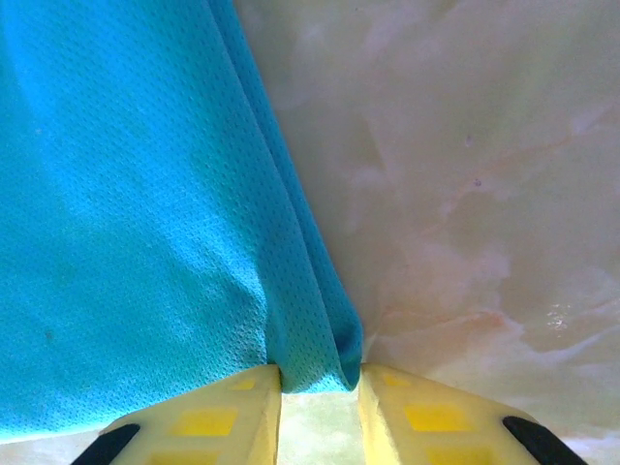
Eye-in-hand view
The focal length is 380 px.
Q: Where in the image do you see a teal t-shirt, and how far from the camera (in cm)? It may not be in the frame, in which case answer "n/a".
A: <127, 214>, 9 centimeters
Q: Need depth of the surface at <48, 230> from the camera. Report lengths in cm. Round it.
A: About 10 centimeters.
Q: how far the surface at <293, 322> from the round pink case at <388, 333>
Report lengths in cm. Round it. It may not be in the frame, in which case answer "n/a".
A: n/a
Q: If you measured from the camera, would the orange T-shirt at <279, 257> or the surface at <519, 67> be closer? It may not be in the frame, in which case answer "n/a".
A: n/a
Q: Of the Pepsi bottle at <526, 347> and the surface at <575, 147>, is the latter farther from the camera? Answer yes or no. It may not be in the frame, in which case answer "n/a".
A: n/a
Q: What is the distance between the camera and the surface at <259, 239>? Report lengths in cm. Round it.
A: About 8 centimeters.
